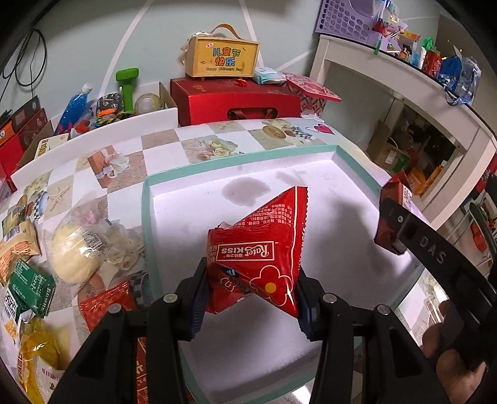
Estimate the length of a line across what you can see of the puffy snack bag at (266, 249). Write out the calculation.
Actual size ≈ 4.9 cm
Edge pixels: (207, 247), (301, 251)
Apparent size = √((301 − 207)² + (251 − 247)²) = 94 px
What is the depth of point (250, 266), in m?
0.085
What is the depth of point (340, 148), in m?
0.274
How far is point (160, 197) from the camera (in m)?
0.204
